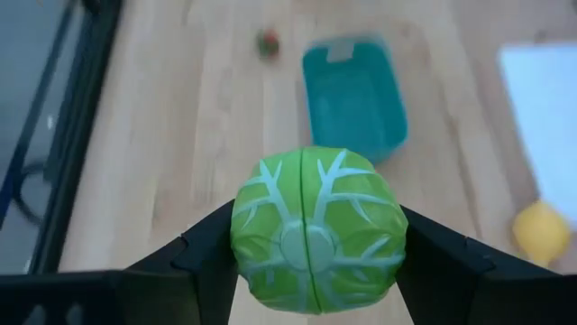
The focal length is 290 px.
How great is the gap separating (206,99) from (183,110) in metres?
0.04

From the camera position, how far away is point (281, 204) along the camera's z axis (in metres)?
0.08

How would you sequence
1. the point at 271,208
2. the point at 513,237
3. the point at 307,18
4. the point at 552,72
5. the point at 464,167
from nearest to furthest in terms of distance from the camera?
the point at 271,208, the point at 513,237, the point at 464,167, the point at 552,72, the point at 307,18

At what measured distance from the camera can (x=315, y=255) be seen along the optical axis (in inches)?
2.94

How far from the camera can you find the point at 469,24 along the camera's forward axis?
42.0cm

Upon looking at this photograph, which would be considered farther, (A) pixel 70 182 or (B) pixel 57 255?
(A) pixel 70 182

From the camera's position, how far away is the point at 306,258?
0.245 feet

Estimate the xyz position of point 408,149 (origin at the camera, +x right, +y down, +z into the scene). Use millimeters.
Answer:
(145, -20, 358)

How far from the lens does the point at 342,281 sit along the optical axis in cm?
7.6

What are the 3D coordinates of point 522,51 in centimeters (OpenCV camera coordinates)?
(31.0, -15.3, 38.7)

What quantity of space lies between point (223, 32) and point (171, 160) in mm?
225

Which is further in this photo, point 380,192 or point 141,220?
point 141,220

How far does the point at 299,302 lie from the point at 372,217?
1.21 inches

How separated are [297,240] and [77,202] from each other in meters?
0.41

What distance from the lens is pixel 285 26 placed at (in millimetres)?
456

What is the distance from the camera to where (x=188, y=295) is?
0.187ft

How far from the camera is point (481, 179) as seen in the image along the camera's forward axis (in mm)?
335
